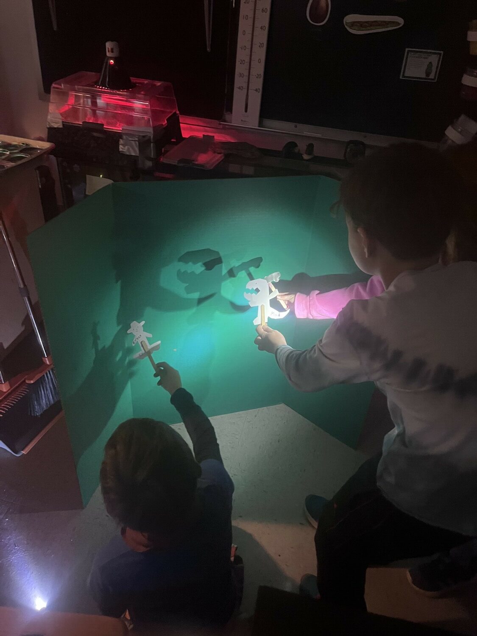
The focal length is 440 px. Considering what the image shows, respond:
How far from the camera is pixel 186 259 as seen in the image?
1.07 metres

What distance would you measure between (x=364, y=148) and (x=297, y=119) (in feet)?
0.85

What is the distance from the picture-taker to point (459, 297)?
699 millimetres

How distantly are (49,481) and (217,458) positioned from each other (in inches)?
24.5

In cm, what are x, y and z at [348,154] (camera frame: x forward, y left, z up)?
(137, -34, 50)

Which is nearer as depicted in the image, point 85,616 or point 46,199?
point 85,616

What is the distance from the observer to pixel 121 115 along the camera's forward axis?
136cm

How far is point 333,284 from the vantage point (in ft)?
3.81

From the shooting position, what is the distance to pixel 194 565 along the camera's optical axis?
0.75 m

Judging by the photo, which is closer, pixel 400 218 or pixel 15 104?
pixel 400 218

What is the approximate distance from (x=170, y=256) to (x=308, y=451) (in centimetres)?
76

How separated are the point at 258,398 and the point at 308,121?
940 millimetres

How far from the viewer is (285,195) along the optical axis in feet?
3.51

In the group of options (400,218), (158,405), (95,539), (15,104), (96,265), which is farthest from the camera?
(15,104)

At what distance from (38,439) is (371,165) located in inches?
47.5

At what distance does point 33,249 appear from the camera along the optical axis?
755mm

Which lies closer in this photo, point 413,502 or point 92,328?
point 413,502

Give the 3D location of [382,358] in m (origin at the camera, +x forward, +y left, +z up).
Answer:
(0.74, -0.24, -0.07)

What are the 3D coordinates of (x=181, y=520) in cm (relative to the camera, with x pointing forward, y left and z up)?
(72, 9, -33)

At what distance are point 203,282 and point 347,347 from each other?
468 millimetres

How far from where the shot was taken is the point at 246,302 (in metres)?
1.20

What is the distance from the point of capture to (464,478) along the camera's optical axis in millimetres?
750

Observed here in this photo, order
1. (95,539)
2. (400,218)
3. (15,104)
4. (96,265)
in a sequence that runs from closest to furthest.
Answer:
(400,218)
(96,265)
(95,539)
(15,104)
